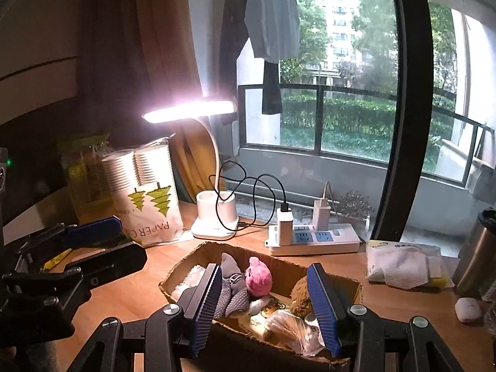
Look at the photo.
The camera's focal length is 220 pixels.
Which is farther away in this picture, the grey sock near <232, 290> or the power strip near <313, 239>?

That's the power strip.

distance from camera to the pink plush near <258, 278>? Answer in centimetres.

It's about 27.8 cm away.

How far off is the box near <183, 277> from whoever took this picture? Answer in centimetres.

It's roughly 31.1 cm from the lens.

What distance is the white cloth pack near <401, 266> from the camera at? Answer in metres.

Roughly 0.329 m from the viewpoint.

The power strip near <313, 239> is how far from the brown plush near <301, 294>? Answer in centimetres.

That's roughly 18.8 cm.

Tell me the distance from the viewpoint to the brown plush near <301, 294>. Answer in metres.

0.250 m or so.

